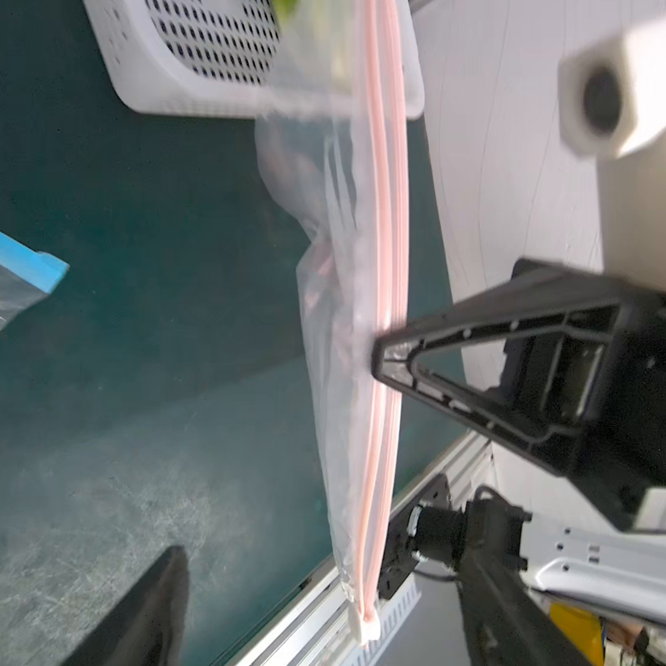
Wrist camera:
**What 3D move, in the hand's own frame, puts the fingertips on the white basket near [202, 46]?**
Left by 4.2 inches / up by 5.8 inches / forward by 14.3 inches.

